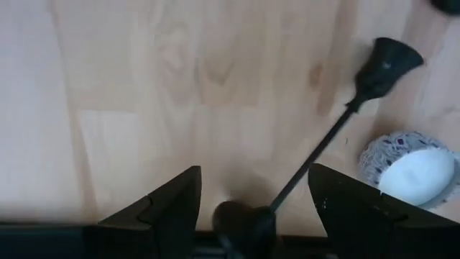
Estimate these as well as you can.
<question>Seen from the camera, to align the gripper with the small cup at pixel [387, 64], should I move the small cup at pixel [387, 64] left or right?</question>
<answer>left</answer>
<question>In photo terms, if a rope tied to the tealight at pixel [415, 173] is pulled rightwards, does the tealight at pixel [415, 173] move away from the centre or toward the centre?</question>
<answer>away from the centre</answer>
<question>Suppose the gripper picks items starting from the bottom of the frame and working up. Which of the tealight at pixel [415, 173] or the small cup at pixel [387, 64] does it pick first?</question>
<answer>the tealight</answer>
